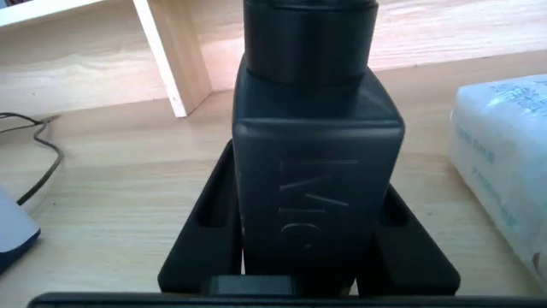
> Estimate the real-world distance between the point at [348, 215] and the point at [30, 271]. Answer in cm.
about 26.0cm
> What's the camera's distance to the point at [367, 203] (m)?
about 0.067m
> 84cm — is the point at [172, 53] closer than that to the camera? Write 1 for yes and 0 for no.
1
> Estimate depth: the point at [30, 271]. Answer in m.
about 0.210m
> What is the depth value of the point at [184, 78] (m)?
about 0.413m
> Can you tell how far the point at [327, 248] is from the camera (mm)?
about 77mm
